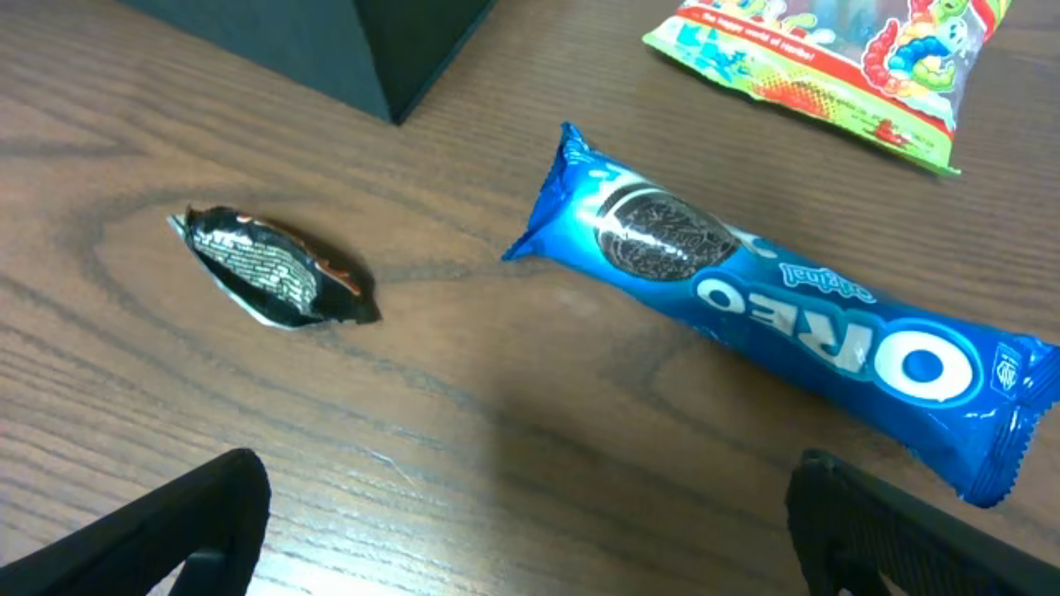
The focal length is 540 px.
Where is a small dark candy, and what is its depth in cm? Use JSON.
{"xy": [274, 269], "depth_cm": 19.1}
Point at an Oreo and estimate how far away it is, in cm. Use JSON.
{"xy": [795, 315], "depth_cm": 16.8}
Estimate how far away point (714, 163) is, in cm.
24.0
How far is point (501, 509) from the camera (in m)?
0.19
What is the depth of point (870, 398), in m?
0.17
